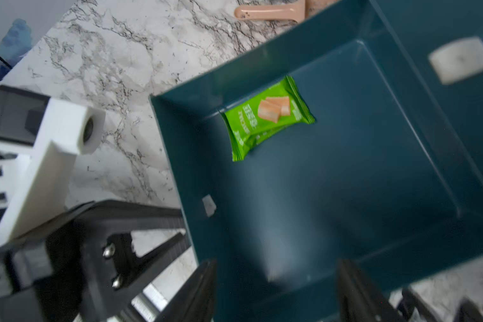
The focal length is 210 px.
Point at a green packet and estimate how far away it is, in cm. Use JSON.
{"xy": [277, 108], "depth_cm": 20.2}
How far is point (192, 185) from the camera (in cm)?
17.4
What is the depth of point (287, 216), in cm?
19.8
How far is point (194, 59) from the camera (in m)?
0.33
